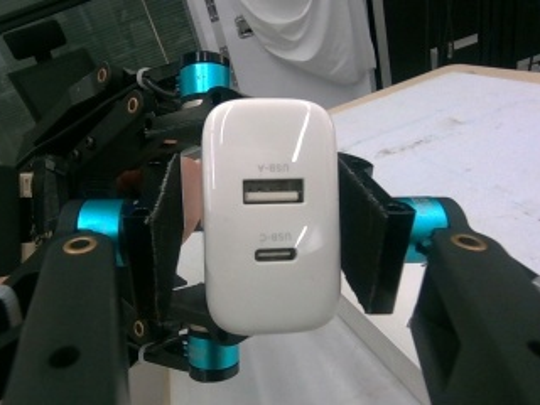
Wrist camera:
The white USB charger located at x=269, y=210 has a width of 1.3 inches.
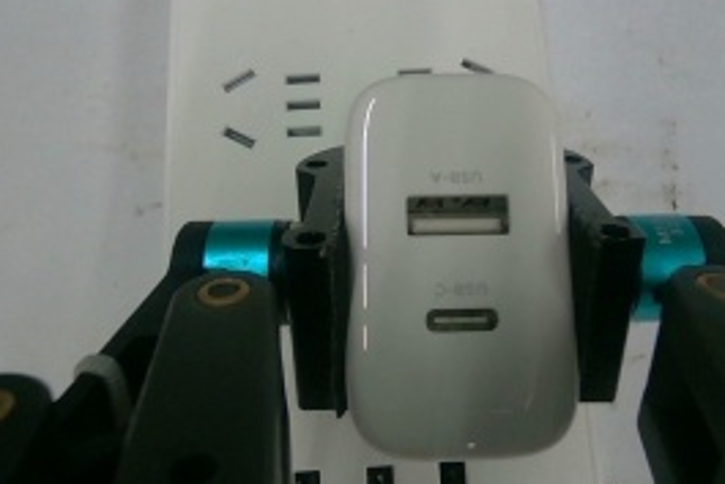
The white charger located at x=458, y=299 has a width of 1.3 inches.
